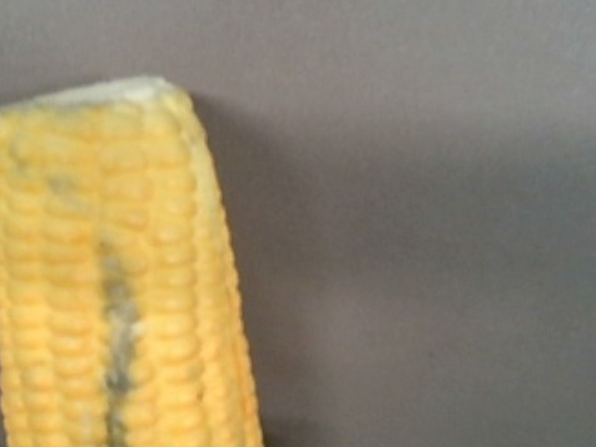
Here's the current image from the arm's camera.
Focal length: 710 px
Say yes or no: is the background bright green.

No, the background is a plain greyish brown.

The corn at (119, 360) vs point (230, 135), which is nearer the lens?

The corn at (119, 360).

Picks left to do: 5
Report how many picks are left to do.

There are 5 picks left to do.

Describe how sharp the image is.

Somewhat blurry and soft.

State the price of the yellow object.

Can't tell from the photo.

